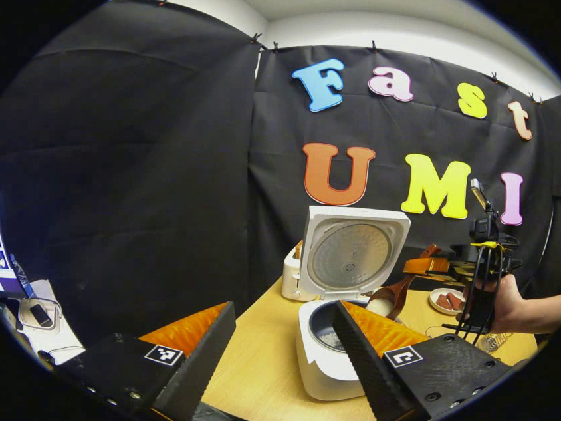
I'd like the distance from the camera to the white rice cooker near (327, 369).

0.214 metres

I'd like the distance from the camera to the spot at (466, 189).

0.668 metres

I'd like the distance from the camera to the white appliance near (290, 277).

0.634 metres

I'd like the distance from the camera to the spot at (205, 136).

0.725 metres

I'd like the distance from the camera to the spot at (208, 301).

0.813 metres

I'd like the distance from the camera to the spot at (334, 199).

0.886 metres

